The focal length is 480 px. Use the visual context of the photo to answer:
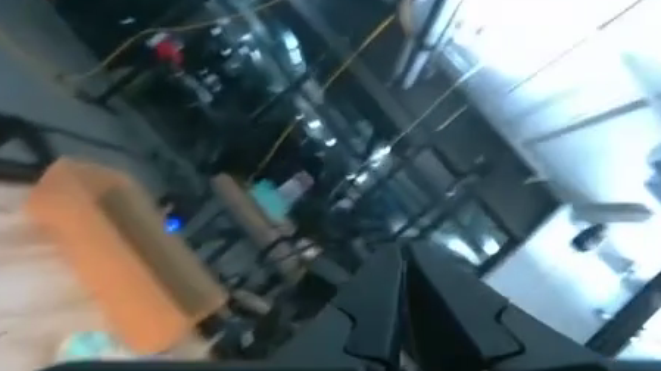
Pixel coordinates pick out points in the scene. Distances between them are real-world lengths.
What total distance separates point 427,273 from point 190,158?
473.8cm

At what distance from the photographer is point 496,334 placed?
0.206 feet

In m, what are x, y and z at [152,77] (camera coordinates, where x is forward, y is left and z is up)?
(4.688, 1.705, 1.043)

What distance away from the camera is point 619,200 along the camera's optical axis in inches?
116.52

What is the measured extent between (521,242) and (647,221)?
80.8cm

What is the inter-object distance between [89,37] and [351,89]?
2.777 m

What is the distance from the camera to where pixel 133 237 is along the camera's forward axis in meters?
0.755

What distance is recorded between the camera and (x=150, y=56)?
4.673 metres

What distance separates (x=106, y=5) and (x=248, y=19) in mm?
1564

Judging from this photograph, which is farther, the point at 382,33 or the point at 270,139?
the point at 270,139

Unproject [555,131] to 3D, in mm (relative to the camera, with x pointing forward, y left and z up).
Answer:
(3096, -1516, 361)

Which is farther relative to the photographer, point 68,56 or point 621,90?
point 68,56

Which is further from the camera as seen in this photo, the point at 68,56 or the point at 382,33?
the point at 68,56

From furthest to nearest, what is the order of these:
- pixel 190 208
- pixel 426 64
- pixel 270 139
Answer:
pixel 270 139 > pixel 426 64 > pixel 190 208

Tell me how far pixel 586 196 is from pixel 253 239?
241.1 centimetres

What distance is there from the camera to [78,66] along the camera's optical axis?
487.9 cm

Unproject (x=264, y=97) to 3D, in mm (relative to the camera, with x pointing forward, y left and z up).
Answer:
(4239, 575, 771)

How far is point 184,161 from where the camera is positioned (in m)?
4.647

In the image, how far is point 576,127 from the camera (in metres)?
2.898

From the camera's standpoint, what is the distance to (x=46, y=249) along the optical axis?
0.567m

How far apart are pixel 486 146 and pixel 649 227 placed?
1.204m

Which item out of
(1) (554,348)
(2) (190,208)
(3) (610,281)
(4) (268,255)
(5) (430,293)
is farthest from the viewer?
(3) (610,281)

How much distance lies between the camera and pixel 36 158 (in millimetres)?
653
